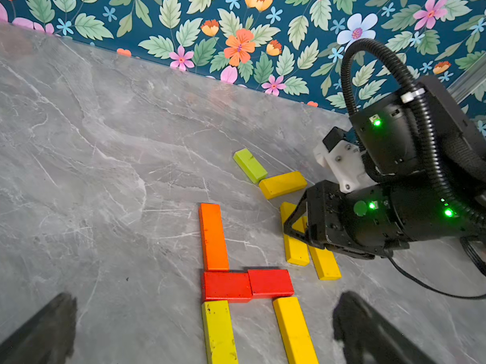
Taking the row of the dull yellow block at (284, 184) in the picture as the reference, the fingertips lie below it.
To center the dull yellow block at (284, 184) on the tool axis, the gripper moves 0.13 m right and 0.17 m down.
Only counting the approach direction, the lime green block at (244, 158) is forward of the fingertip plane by 0.36 m.
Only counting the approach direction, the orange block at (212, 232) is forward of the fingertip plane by 0.22 m.
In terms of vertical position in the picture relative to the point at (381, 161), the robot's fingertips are further down.
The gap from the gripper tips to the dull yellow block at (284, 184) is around 0.39 m.
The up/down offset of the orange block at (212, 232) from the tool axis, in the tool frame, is 0.16 m down.
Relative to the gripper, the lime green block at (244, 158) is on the right.
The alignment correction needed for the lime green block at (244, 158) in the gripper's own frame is 0.06 m right and 0.14 m down.
